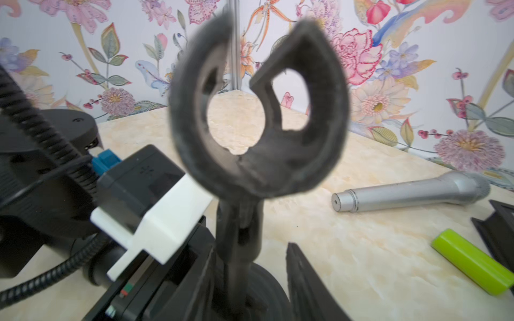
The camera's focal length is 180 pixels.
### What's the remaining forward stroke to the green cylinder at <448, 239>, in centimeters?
The green cylinder at <448, 239> is 9.2 centimeters ahead.

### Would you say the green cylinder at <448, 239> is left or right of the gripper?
Right, judging by the image.

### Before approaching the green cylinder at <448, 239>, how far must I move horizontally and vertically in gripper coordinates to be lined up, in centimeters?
You'd move 24.0 centimeters to the right and 9.7 centimeters down.

